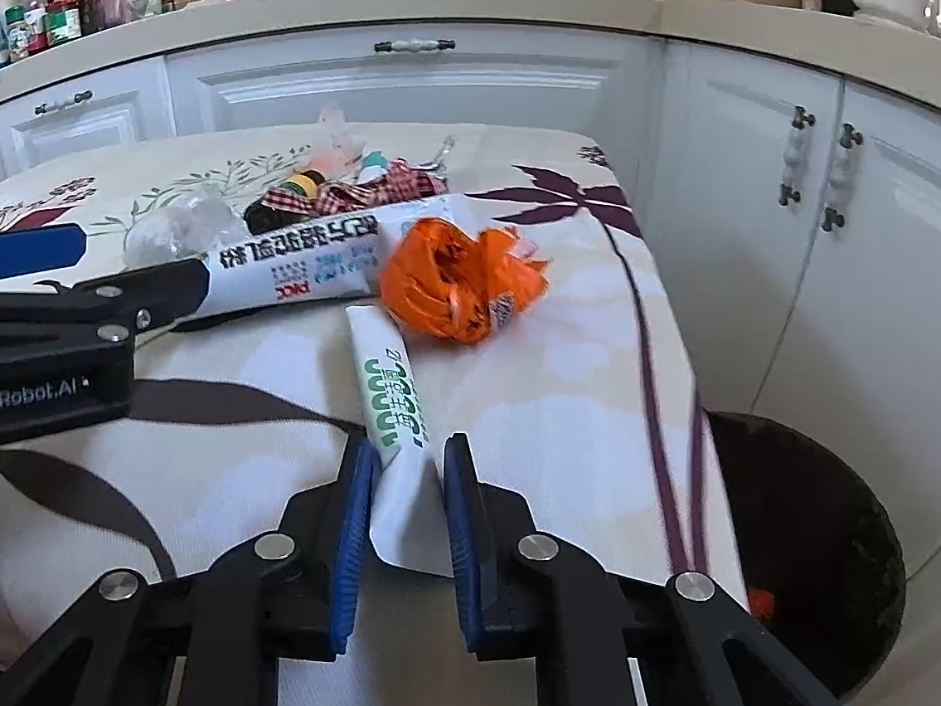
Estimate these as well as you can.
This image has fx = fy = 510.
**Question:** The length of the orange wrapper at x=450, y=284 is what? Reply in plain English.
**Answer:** About 0.05 meters.

